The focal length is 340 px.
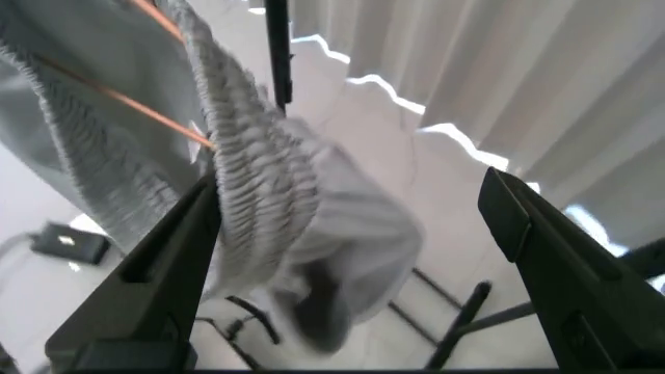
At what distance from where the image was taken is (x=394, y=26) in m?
1.281

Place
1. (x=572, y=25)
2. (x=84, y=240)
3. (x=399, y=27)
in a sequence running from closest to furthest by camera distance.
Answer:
(x=572, y=25) → (x=84, y=240) → (x=399, y=27)

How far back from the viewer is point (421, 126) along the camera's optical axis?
1.422 m

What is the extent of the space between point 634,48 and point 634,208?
1.680 ft

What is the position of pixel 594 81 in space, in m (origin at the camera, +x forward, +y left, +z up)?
(0.903, -0.720, 0.291)

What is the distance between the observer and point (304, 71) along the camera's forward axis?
156.5 cm

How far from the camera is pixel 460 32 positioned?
108.3 centimetres

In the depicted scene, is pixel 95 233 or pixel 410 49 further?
pixel 410 49

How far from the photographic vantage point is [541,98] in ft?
3.419

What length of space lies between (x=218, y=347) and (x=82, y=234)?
2.142 ft

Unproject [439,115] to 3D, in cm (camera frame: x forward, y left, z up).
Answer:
(137.2, -44.4, 29.6)

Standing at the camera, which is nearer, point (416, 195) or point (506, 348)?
point (506, 348)

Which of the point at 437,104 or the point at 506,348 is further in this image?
the point at 437,104

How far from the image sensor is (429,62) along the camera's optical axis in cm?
126.9

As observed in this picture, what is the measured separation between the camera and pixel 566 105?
0.990 metres

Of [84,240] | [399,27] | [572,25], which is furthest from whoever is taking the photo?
[399,27]

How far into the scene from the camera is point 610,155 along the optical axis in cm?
98.5

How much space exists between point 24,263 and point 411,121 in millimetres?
1446

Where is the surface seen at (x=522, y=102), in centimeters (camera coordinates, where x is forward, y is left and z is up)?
(110.1, -63.3, 28.4)

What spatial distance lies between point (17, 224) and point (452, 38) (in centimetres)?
156.2

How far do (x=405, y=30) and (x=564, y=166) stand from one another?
2.405ft

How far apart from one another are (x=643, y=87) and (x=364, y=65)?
37.80 inches

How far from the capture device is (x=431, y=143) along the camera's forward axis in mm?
1387
